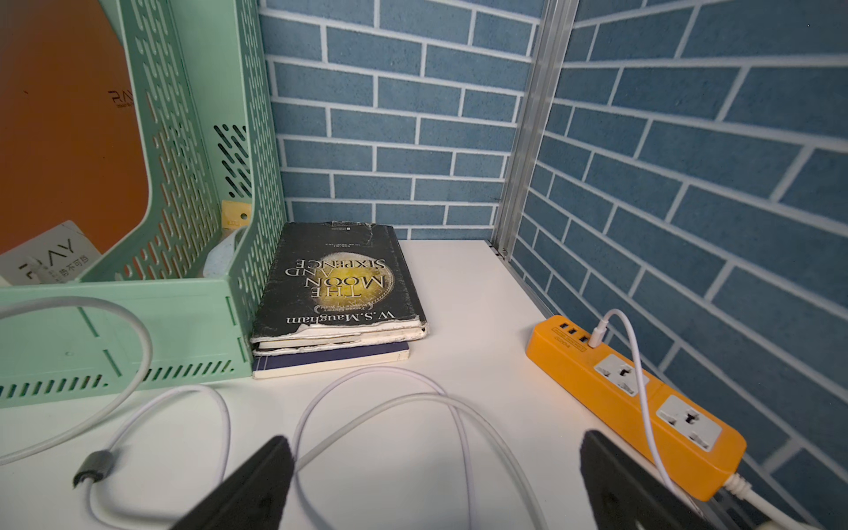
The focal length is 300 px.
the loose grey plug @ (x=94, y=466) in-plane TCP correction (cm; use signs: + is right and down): -20.2, 8.7
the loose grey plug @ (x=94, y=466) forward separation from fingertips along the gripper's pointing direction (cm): 4.8
